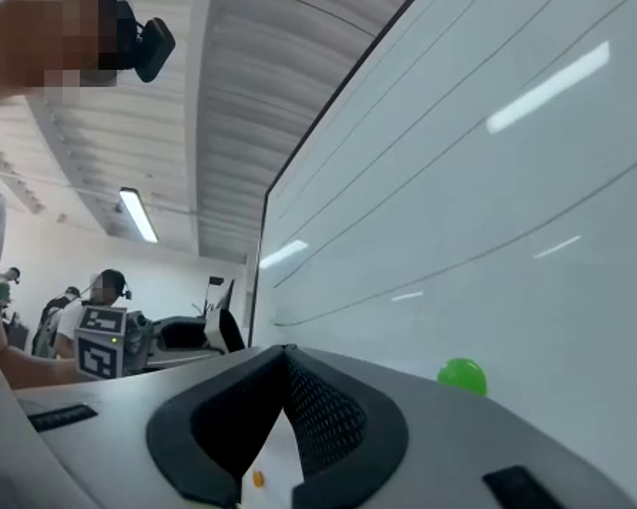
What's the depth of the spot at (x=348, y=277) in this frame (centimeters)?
23.4 centimeters or so.
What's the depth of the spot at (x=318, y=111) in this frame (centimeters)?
154.6 centimeters or so.
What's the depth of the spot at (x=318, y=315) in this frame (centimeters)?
26.2 centimeters or so.
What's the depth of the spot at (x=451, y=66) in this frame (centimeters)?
15.3 centimeters or so.
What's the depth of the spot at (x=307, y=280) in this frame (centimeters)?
30.7 centimeters or so.
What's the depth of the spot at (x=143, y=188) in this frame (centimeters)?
205.9 centimeters or so.
